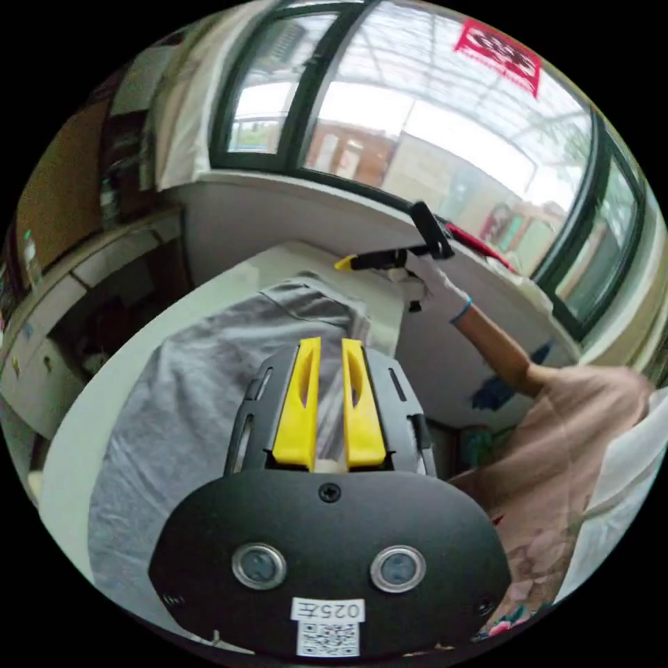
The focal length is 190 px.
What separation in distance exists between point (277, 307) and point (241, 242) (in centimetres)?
59.0

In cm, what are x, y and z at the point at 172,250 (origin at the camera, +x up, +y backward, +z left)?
(50.1, -78.7, 91.4)

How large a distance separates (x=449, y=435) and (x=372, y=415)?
162.0cm

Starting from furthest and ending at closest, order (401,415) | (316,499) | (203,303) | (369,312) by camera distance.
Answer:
(369,312) → (203,303) → (401,415) → (316,499)

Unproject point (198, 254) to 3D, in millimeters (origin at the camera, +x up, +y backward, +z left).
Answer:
(463, -833, 741)

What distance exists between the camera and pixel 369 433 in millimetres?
68

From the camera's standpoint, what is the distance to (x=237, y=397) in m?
0.240

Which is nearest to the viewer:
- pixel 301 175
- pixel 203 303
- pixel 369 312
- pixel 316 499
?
pixel 316 499

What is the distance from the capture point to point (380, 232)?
550 mm

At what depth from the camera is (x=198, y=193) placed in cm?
59.8

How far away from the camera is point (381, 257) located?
291 millimetres

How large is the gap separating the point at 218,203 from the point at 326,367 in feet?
2.800

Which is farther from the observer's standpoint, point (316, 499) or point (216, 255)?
point (216, 255)

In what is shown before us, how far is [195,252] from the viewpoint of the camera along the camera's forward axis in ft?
2.731

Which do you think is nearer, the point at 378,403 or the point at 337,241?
the point at 378,403

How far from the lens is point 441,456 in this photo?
112.8cm

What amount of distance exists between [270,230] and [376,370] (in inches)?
29.76

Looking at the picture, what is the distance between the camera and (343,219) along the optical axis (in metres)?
0.557

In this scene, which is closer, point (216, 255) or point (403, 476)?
point (403, 476)

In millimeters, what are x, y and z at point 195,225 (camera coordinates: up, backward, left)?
(574, -715, 699)

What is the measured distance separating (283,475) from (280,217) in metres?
0.761

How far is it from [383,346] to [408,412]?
1.075ft

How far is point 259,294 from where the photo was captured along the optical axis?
353 mm
